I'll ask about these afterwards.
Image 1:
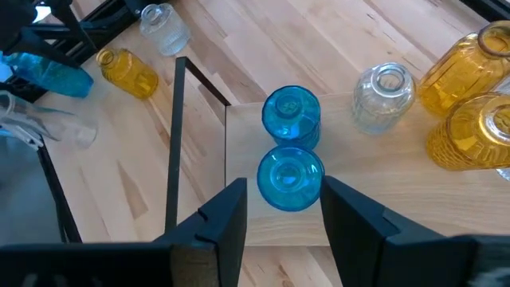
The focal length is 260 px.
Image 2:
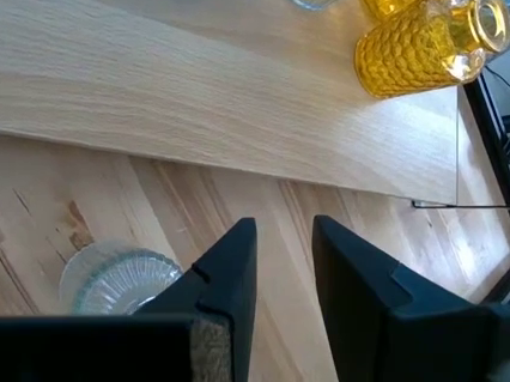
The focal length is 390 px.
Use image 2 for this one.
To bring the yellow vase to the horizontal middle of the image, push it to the left.
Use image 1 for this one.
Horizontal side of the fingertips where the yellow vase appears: left
